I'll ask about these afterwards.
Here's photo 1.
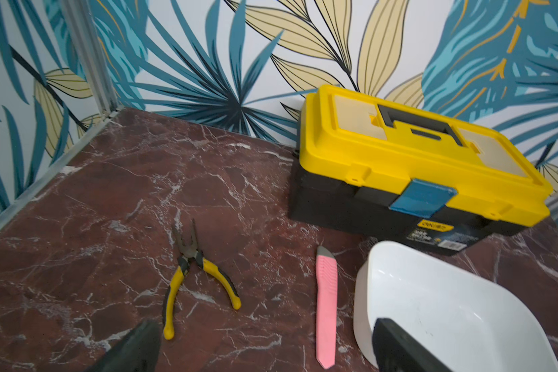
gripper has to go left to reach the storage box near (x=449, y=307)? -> No
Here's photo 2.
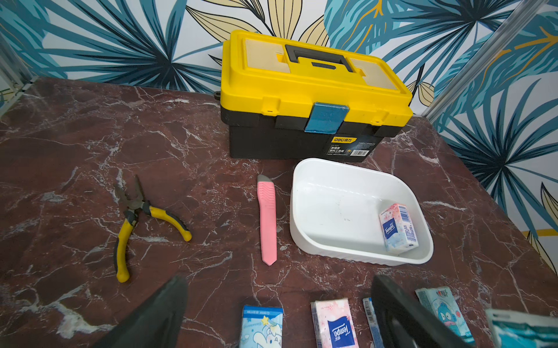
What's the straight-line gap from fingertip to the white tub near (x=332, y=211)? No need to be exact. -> About 32 cm
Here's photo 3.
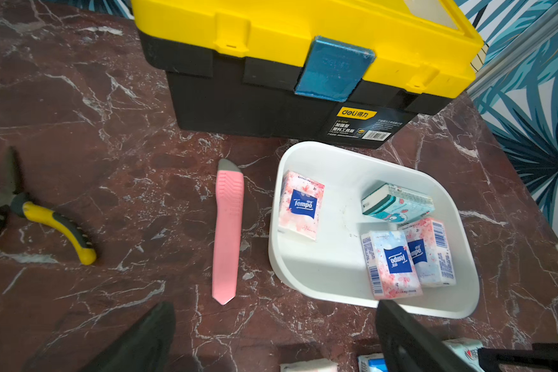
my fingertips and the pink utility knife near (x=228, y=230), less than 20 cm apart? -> Yes
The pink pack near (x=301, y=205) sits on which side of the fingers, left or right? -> Right
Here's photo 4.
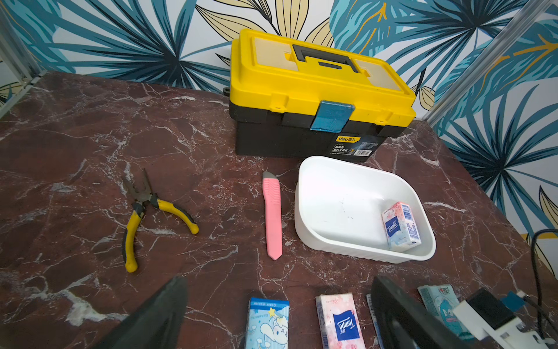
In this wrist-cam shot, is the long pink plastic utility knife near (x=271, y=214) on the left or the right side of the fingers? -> Left
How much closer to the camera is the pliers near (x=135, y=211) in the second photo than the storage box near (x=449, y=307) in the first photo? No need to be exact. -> 6 cm
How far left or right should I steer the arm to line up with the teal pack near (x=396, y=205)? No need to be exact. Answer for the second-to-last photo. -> Right 16 cm
